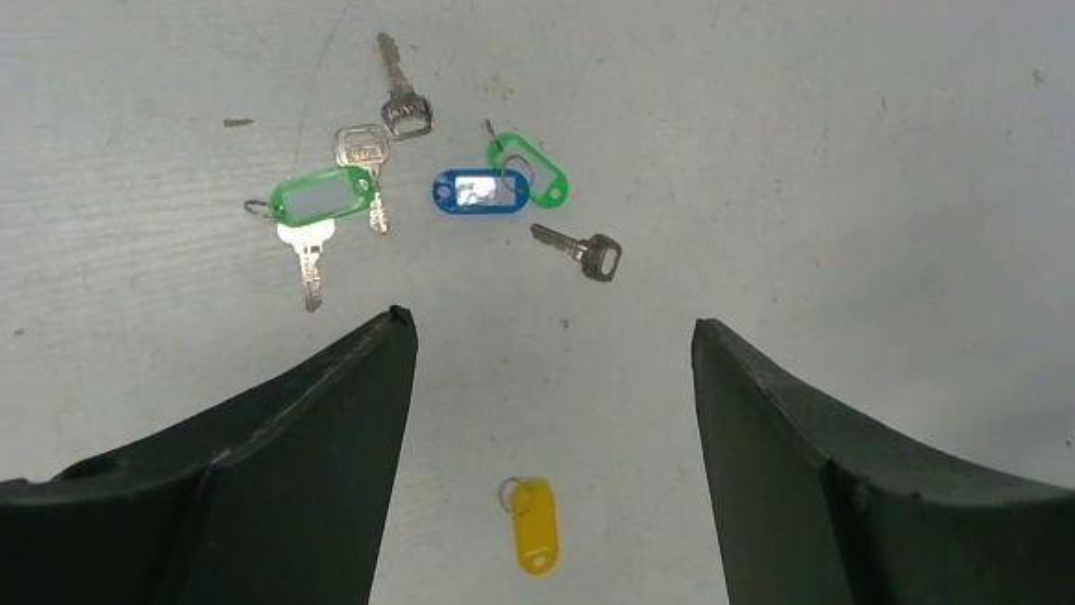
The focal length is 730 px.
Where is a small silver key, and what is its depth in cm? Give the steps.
Position in the image: (600, 256)
Edge pixels: (532, 224), (617, 266)
Span in pixels = √((617 - 532)² + (266 - 224)²) = 95 px
Physical span ≈ 5.2 cm
Distance from the camera = focal length × physical span / span in pixels = 730 × 5.2 / 95 = 40.0 cm
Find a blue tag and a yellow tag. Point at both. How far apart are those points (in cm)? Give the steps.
Blue tag: pixel (485, 191), depth ≈ 36.7 cm
Yellow tag: pixel (533, 507), depth ≈ 37.0 cm
Offset across the image ≈ 16.3 cm
Depth offset = 37.0 - 36.7 = 0.3 cm
Distance = √(offset across the image² + depth offset²) = √(16.3² + 0.3²) = 16.3 cm
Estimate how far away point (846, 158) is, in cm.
45.1
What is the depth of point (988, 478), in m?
0.076
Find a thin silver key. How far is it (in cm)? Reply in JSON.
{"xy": [361, 145], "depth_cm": 34.9}
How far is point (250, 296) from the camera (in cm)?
32.9
